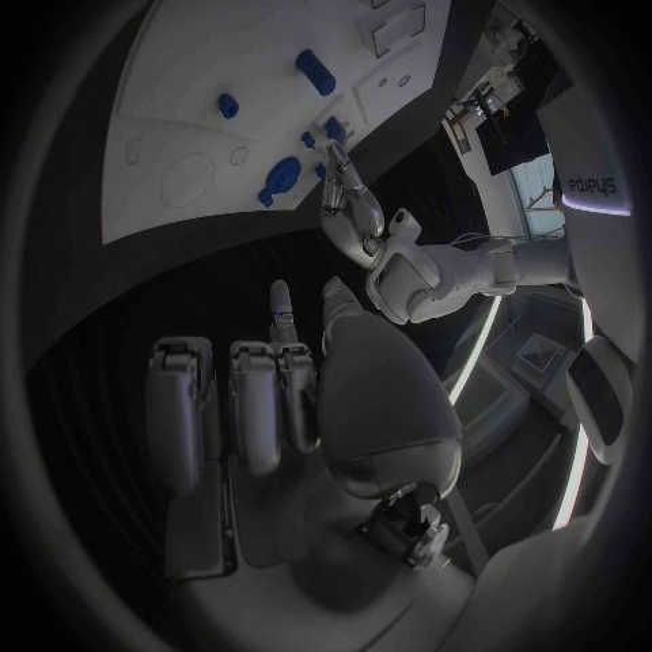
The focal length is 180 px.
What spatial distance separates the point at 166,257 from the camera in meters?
0.206

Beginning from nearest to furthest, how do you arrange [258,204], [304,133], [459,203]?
1. [304,133]
2. [258,204]
3. [459,203]

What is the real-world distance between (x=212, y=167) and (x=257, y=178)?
0.283 ft

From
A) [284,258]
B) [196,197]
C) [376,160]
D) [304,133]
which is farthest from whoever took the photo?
[284,258]

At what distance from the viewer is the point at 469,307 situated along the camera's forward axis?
4.388 feet

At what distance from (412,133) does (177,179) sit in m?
0.601

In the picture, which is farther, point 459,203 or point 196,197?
point 459,203

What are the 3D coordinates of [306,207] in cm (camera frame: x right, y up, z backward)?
(-4.4, 26.7, -47.0)

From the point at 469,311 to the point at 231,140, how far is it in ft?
6.185

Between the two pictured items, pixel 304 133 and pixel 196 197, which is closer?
pixel 196 197

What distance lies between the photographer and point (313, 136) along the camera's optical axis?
21.7 centimetres

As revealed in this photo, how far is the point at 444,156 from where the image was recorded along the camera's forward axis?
1090 millimetres

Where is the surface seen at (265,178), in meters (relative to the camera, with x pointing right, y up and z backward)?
(-0.087, 0.182, -0.239)

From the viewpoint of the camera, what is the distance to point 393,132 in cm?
33.6

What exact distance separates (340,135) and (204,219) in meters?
0.213

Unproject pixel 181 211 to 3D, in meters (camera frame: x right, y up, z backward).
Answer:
(-0.170, 0.111, -0.164)

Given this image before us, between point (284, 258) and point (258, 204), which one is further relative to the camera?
point (284, 258)

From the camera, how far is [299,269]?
86.9 centimetres

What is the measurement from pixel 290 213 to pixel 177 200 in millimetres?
328

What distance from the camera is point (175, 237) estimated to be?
19.2 centimetres

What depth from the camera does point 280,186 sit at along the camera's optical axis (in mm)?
252

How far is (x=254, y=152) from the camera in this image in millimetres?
177

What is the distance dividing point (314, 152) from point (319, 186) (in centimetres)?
15.2
